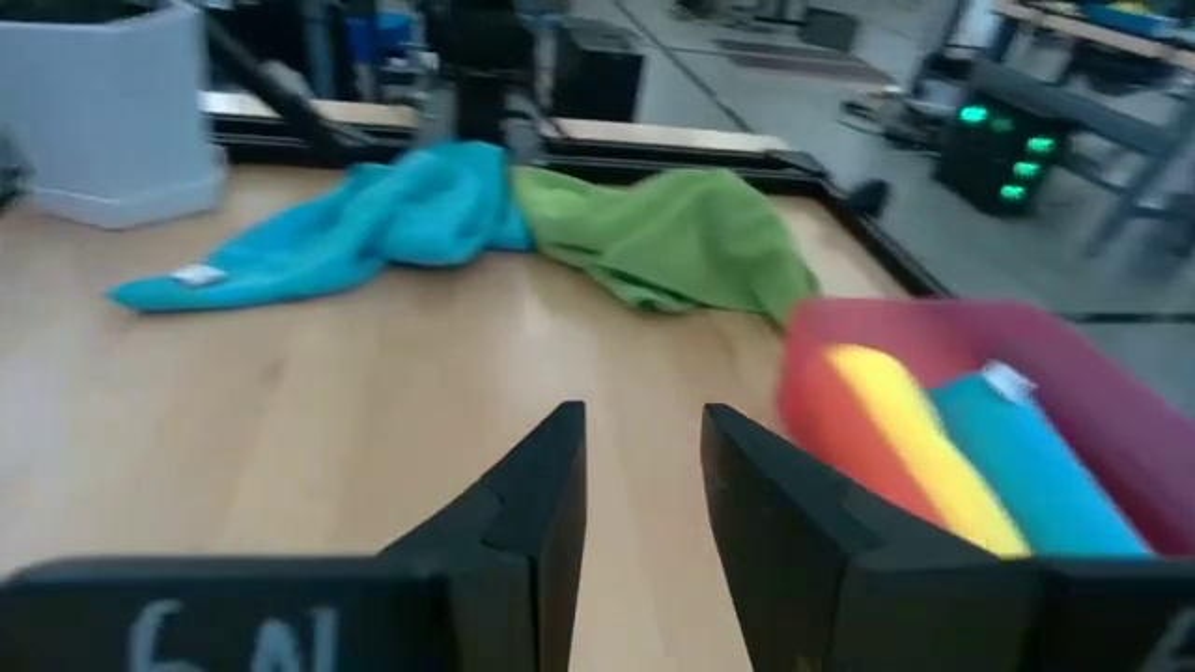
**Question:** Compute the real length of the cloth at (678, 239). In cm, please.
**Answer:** Around 20.6 cm

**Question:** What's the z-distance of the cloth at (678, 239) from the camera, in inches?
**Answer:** Around 17.4 in

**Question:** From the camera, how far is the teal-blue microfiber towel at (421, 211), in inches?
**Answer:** Around 18.0 in

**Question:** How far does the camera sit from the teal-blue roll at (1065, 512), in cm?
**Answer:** Around 28.2 cm

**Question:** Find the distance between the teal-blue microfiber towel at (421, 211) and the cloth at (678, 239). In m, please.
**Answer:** Around 0.195 m

